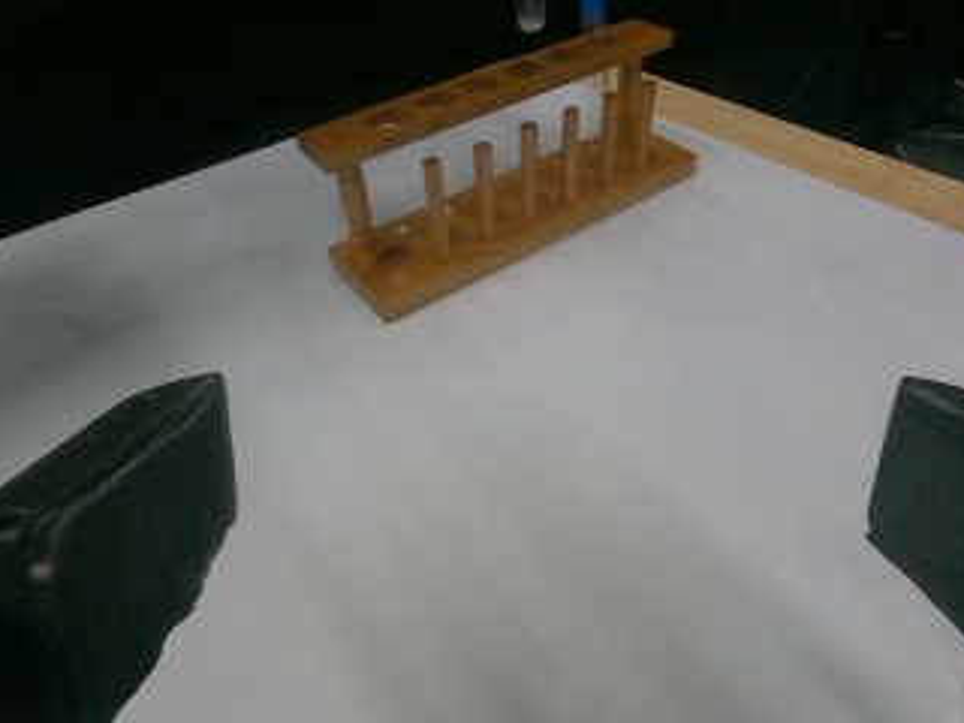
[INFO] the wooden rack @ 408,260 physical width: 10 cm
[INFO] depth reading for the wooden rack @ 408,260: 36 cm
